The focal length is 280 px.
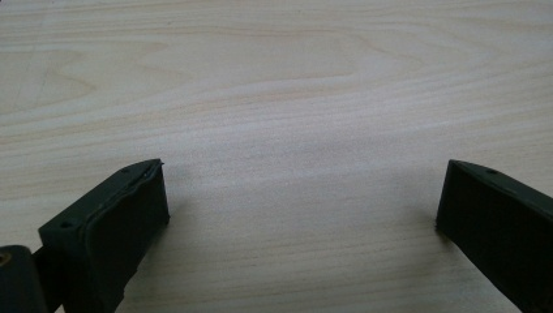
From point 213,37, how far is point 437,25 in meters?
0.112

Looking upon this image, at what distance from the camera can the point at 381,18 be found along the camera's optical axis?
143mm

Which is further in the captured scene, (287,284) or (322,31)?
(322,31)

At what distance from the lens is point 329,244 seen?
3.81 inches

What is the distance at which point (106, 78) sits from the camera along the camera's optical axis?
0.422 feet

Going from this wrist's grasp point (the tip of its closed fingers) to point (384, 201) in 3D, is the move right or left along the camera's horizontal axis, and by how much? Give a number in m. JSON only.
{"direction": "right", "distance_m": 0.030}

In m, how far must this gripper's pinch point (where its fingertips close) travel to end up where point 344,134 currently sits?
0.024

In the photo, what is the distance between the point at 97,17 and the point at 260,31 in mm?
86

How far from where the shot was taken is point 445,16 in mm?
144

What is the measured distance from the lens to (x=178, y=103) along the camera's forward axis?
122 mm

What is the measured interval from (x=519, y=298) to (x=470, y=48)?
0.385 ft

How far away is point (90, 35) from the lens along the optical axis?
140 mm

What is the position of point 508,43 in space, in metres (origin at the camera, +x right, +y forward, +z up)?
(0.111, 0.135, 0.054)

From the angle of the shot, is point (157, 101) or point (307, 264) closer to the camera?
point (307, 264)

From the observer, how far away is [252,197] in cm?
10.4

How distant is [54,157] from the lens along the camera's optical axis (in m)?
0.112

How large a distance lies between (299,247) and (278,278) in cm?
1.2

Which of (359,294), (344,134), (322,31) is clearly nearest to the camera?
(359,294)

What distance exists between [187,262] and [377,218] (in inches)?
2.66

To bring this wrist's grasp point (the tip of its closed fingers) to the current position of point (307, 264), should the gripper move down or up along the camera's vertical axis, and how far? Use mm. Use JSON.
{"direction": "down", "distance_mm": 28}

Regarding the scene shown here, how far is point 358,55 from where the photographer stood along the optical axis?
0.133 m

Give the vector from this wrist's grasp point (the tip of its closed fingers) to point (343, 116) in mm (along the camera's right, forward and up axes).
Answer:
(18, 5, 24)

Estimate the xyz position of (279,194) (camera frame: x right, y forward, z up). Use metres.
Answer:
(0.001, 0.104, -0.014)

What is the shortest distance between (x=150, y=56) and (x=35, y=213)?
8.0 centimetres

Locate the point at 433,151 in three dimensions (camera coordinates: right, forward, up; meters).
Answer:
(0.062, 0.111, 0.002)

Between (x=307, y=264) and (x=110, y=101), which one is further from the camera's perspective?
(x=110, y=101)

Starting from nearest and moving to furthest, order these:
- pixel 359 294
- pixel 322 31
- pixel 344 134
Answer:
pixel 359 294 < pixel 344 134 < pixel 322 31
